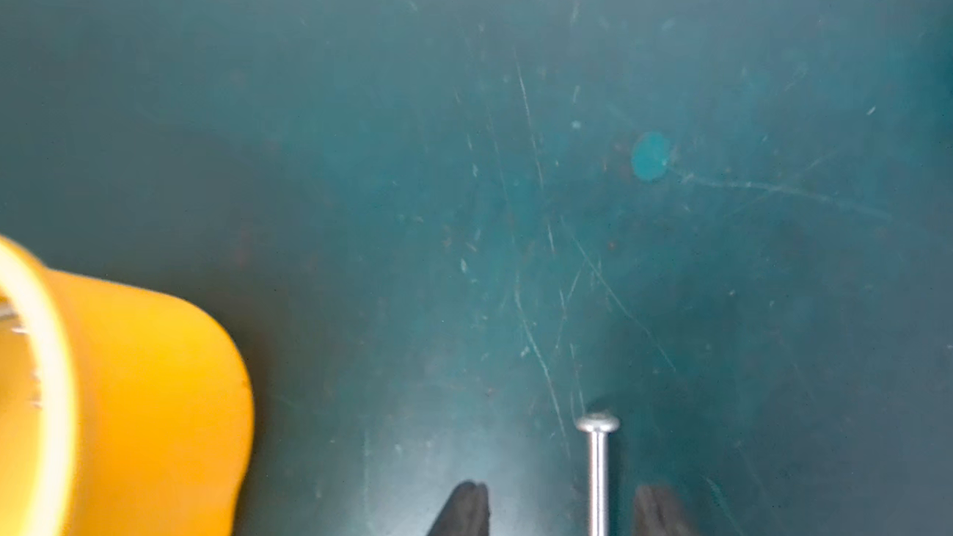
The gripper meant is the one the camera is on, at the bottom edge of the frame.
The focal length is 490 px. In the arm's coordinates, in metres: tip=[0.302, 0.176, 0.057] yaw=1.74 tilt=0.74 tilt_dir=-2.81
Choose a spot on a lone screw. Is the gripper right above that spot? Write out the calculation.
Lone screw: pixel (598, 491)
Going straight down, the gripper lands at: (565, 476)
Error right in the picture ≈ 0.009 m
Error up in the picture ≈ -0.003 m
Picture right, in the arm's axes = (cos(yaw), sin(yaw)) = (cos(1.74), sin(1.74)) = (-0.168, 0.986)
Picture up, in the arm's axes = (-sin(yaw), cos(yaw)) = (-0.986, -0.168)
Move = error right × picture right + error up × picture up = 0.009 × (-0.168, 0.986) + (-0.003) × (-0.986, -0.168) = (0.001, 0.009) m
Target = tip + move = (0.302, 0.176) + (0.001, 0.009) = (0.303, 0.185) m
Length of the move = √(0.001² + 0.009²) = 0.009 m
Lined up (within 0.02 m)? 0.009 < 0.02, so yes
